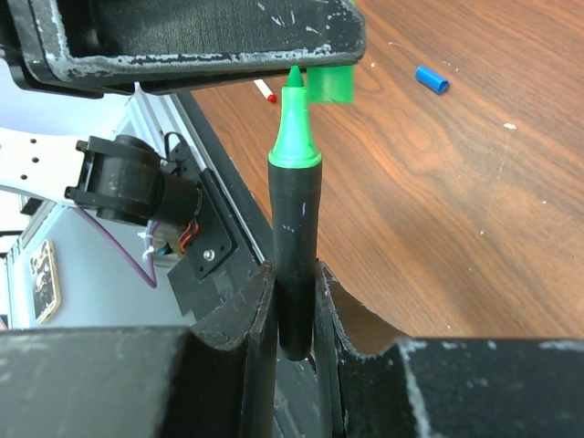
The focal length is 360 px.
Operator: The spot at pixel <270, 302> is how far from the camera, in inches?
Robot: 3.9
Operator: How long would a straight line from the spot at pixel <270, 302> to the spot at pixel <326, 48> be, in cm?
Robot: 7.5
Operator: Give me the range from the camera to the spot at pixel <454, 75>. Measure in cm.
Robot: 31.7
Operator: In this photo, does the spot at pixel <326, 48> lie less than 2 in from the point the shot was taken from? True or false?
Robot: false
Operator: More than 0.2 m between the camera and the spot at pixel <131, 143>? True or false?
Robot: true
